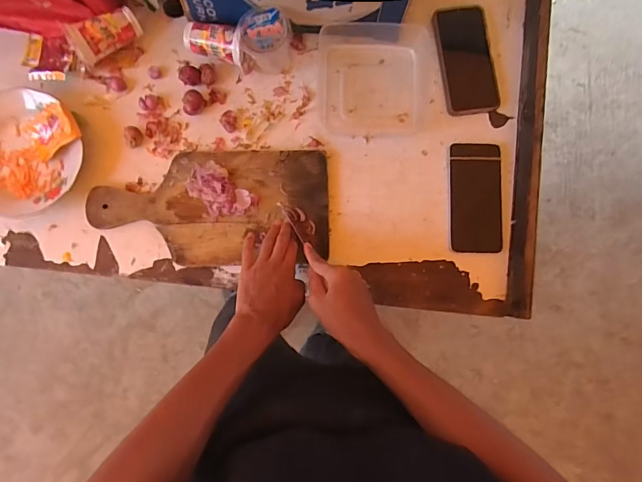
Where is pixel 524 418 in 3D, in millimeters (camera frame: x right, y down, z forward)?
(682, 594, 1388)

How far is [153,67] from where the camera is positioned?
24.72 inches

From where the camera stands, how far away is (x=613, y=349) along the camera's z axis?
1414mm

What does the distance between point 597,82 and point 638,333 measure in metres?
0.867

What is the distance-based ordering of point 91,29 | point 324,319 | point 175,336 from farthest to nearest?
point 175,336 → point 91,29 → point 324,319

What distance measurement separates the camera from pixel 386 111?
2.081 ft

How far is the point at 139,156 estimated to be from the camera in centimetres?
62.3

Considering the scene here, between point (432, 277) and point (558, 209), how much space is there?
1.036 m

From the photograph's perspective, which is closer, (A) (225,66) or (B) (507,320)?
(A) (225,66)

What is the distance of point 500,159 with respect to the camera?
0.616 meters

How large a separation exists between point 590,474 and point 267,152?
1.573 m

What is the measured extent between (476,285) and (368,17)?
41.9cm

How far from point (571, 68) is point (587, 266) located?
2.267 feet

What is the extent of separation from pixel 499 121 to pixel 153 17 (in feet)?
1.822

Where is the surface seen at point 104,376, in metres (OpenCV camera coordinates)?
(-0.680, 0.424, 1.305)

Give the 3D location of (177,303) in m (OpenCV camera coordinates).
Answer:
(-0.461, 0.199, 1.335)

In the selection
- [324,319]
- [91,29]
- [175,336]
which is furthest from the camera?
[175,336]

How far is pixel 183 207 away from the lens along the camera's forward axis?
0.601m

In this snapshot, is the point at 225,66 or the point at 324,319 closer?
the point at 324,319

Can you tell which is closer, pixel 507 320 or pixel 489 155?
pixel 489 155

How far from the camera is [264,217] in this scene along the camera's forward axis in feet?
1.980

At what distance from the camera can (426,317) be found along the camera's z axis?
1.435 metres

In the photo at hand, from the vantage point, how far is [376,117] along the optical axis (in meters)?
0.634
